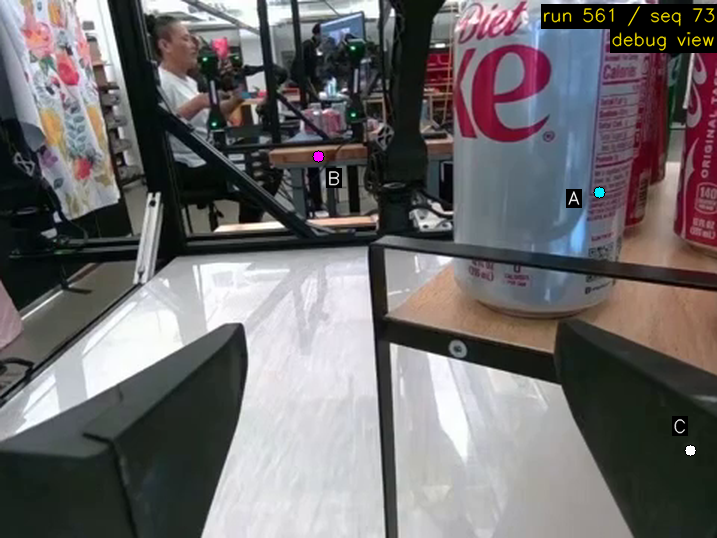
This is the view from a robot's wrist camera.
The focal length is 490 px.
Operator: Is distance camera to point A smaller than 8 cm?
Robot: No.
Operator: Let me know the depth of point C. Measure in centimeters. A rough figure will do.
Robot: Its depth is about 7 cm.
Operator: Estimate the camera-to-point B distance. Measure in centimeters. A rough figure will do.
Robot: I'd say 245 cm.
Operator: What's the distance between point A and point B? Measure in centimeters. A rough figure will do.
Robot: The distance is about 237 cm.
